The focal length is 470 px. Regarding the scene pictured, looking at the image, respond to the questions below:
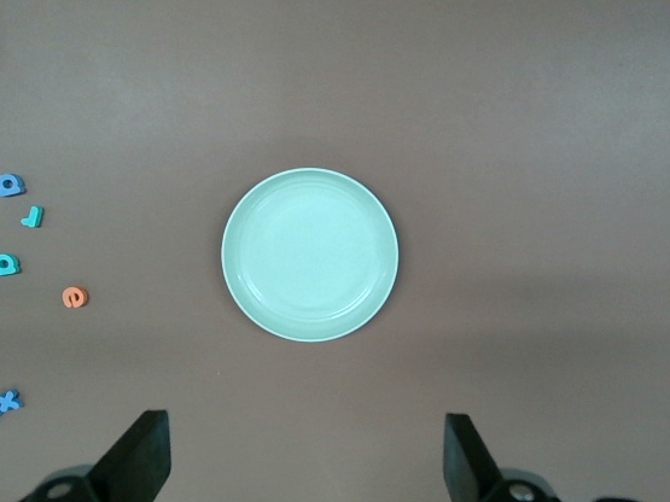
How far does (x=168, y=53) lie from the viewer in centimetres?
51.7

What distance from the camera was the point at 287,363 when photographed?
574 mm

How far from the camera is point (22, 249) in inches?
21.89

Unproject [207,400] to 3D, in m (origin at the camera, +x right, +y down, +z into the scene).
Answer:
(-0.160, 0.186, 0.584)

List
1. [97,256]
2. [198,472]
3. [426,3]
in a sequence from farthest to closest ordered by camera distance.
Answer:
1. [198,472]
2. [97,256]
3. [426,3]

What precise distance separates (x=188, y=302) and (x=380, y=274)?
0.232m

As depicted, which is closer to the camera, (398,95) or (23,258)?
(398,95)

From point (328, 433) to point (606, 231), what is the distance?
1.367ft

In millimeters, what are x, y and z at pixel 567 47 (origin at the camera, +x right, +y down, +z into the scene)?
(257, -225, 509)

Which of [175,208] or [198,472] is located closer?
[175,208]

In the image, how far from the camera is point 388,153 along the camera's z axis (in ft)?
1.741

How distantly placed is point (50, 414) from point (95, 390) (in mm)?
70

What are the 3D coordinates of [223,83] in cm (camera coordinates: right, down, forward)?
(-12.3, -18.6, 52.1)

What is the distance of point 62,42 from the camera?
0.517m

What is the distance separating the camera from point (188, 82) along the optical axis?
52.2 centimetres

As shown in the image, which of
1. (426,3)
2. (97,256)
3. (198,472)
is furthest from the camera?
(198,472)

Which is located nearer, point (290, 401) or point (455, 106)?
point (455, 106)

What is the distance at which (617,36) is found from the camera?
506 millimetres

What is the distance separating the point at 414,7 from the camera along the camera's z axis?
505 millimetres

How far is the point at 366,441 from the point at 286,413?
0.107 meters

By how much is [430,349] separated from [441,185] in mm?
198

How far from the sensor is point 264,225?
541mm

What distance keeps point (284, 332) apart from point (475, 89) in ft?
1.151
